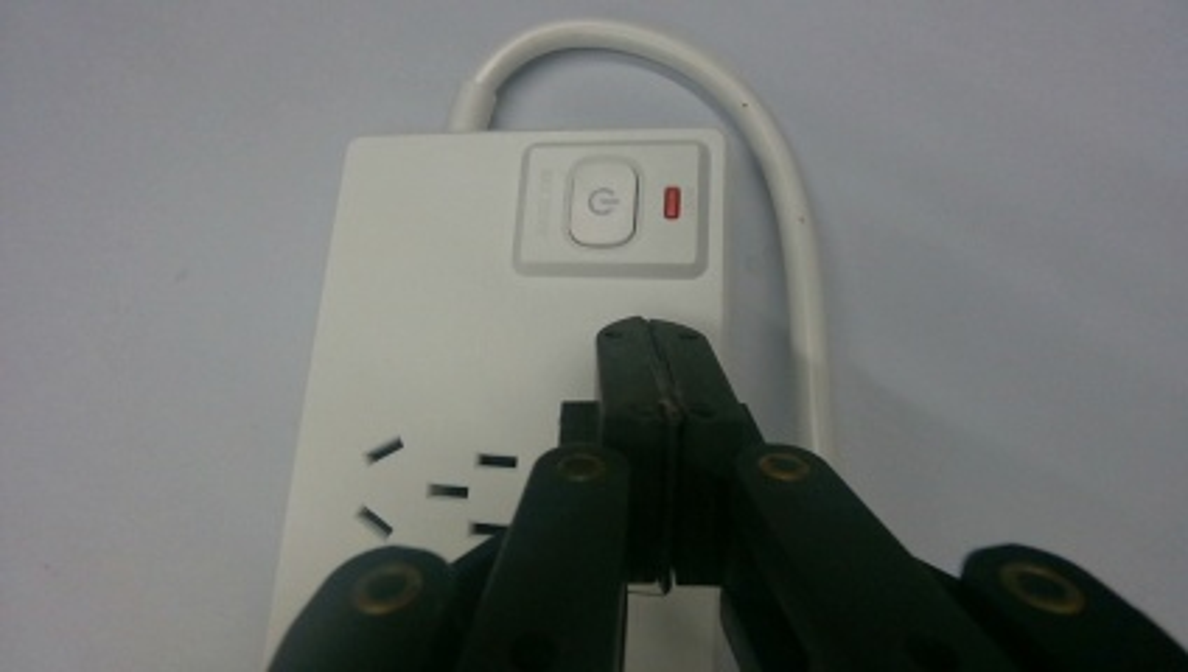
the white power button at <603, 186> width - 1.3 centimeters
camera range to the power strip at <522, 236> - 12.4 centimeters
